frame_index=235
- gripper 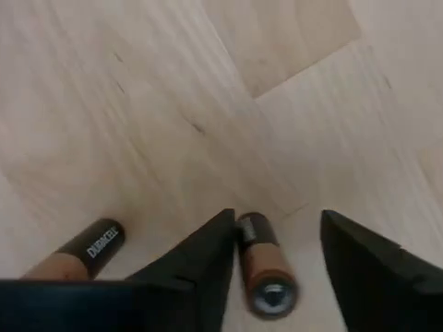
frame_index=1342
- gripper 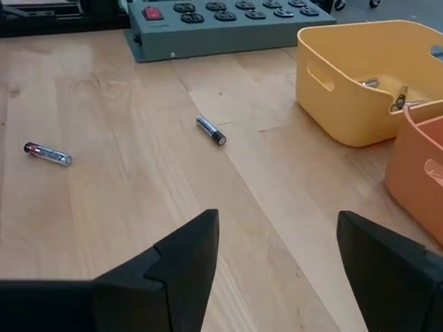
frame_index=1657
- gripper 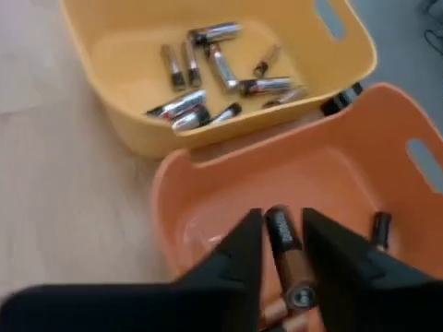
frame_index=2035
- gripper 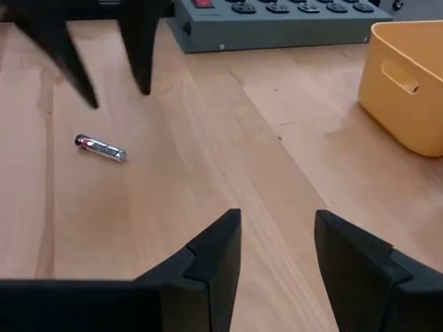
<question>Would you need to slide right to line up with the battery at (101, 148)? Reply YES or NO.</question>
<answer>NO.</answer>
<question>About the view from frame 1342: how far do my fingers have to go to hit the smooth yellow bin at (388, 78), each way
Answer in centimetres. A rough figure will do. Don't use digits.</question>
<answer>Eighteen centimetres to the right; two centimetres up; thirty-five centimetres forward.</answer>
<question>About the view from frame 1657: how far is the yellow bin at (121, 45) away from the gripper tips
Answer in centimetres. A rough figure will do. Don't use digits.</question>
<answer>Twenty-one centimetres.</answer>
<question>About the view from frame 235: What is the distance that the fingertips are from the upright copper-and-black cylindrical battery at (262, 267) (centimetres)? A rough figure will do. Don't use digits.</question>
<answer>Three centimetres.</answer>
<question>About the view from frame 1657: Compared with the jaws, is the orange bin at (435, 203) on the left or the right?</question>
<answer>Right.</answer>
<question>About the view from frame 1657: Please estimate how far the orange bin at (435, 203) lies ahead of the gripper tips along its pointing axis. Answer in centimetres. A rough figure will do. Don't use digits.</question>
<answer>Ten centimetres.</answer>
